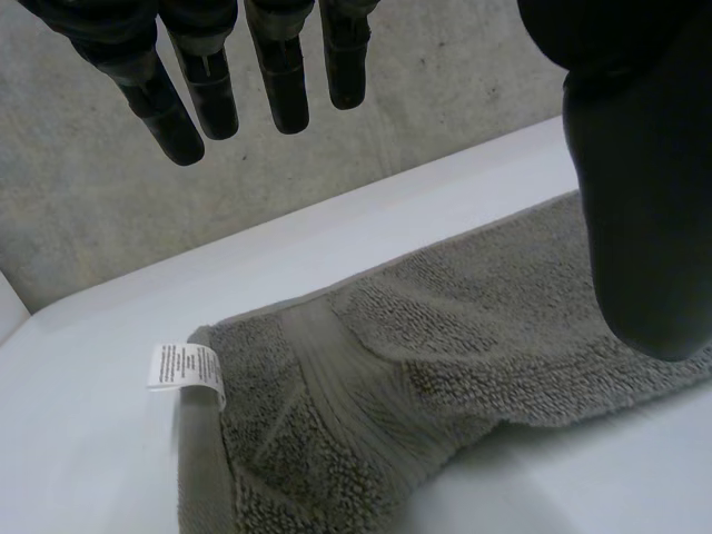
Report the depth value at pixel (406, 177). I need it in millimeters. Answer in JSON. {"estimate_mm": 666}
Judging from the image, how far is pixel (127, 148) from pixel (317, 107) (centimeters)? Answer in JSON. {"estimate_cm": 26.9}
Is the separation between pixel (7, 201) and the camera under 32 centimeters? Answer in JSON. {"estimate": false}
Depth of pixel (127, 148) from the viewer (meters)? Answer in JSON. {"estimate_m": 0.586}
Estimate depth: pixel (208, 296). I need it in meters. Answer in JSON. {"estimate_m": 0.446}
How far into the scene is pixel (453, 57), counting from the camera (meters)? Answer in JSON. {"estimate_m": 0.679}
